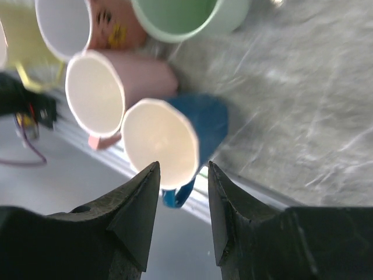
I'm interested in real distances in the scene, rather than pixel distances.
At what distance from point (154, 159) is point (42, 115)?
356mm

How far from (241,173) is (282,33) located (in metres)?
0.17

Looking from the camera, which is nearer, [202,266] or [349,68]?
[349,68]

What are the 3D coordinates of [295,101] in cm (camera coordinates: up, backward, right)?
(4.0, -24.1, 11.1)

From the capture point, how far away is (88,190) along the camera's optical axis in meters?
0.47

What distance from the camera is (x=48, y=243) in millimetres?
41

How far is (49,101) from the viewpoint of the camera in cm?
43.5

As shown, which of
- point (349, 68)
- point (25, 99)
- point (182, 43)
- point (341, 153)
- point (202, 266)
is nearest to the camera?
point (349, 68)

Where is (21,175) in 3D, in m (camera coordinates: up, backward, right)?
(-0.101, -0.616, -0.462)

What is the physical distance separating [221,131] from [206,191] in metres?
0.12

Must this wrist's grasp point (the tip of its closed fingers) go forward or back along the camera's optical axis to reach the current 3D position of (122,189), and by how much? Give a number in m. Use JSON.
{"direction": "back", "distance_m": 0.052}

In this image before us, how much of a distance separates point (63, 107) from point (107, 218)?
1.436ft

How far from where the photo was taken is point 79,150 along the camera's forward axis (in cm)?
44.9

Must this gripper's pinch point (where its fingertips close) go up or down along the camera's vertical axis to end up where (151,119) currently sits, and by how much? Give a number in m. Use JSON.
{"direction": "up", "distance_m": 0.036}

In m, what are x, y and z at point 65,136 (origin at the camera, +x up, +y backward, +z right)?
(0.005, -0.456, -0.250)

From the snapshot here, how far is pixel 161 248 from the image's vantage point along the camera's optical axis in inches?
16.57

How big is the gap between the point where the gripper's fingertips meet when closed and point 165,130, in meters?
0.07

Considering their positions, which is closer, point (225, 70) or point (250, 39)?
point (250, 39)

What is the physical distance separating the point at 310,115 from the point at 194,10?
16.0cm

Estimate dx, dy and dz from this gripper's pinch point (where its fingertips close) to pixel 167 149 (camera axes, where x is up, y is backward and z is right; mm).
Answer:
(8, -76, -17)

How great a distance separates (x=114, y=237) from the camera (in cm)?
6.4

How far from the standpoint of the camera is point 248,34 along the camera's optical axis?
0.795 feet

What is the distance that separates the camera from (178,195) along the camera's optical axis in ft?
0.78

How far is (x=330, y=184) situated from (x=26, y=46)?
15.57 inches

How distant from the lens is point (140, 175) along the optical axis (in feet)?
0.38

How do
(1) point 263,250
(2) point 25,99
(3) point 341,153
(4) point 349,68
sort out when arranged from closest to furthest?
1. (1) point 263,250
2. (4) point 349,68
3. (3) point 341,153
4. (2) point 25,99

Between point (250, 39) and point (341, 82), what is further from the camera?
point (250, 39)
